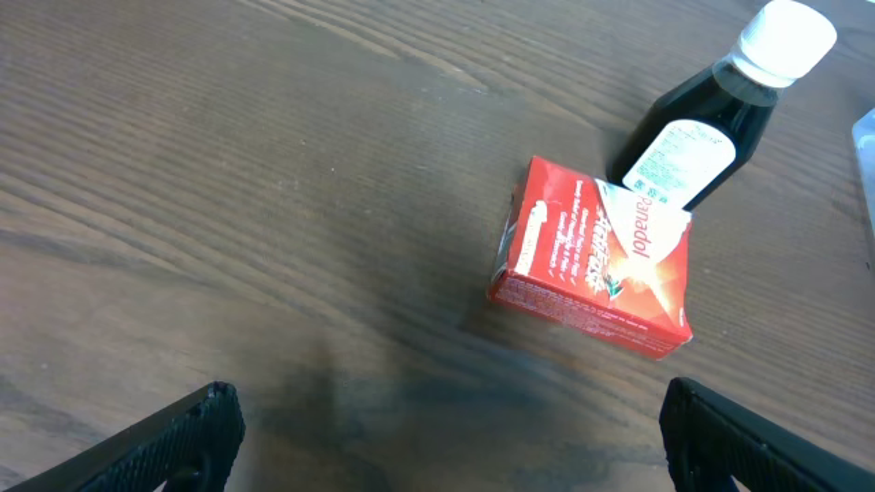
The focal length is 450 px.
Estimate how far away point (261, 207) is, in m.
0.216
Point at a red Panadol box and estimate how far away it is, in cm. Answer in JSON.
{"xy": [591, 265], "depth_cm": 19.5}
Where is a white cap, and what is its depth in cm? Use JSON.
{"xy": [785, 41], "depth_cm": 17.3}
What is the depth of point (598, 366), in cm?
20.6
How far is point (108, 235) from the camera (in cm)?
19.6
